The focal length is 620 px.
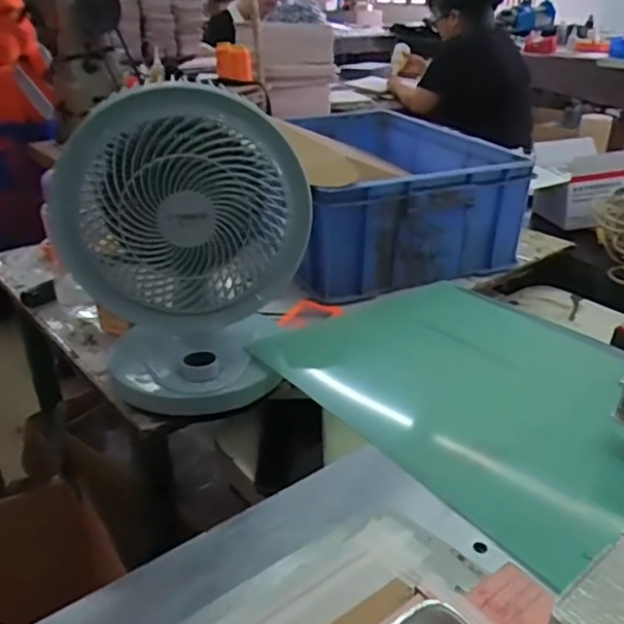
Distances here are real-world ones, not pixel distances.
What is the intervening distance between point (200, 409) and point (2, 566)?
1.862ft

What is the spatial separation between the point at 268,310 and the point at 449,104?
1578 millimetres

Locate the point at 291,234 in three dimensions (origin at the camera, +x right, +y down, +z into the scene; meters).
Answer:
(-0.018, -0.072, 0.567)

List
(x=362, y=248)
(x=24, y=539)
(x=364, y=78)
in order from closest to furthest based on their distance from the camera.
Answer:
(x=362, y=248)
(x=24, y=539)
(x=364, y=78)

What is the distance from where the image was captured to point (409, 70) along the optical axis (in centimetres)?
234.1

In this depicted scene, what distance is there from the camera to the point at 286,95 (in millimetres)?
1559

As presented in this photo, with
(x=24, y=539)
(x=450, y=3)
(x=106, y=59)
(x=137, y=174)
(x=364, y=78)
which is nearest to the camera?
(x=137, y=174)

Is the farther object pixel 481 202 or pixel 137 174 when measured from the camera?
pixel 481 202

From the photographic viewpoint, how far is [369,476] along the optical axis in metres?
0.480

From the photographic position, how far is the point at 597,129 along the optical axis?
49.91 inches

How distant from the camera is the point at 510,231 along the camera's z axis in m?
0.909

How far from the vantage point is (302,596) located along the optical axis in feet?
1.270

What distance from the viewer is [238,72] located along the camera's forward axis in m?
1.515

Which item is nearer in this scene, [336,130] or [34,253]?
[34,253]

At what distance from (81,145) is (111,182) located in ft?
0.130

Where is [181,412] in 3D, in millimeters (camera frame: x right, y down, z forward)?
(-130, 100, 614)

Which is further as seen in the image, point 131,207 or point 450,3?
point 450,3

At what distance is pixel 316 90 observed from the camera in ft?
5.446

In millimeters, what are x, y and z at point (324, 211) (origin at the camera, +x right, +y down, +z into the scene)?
(17, -131, 803)

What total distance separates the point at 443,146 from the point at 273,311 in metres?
0.473

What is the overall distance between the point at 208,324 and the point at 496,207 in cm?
46.5

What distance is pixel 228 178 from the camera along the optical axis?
547mm

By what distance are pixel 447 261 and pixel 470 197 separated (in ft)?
0.317
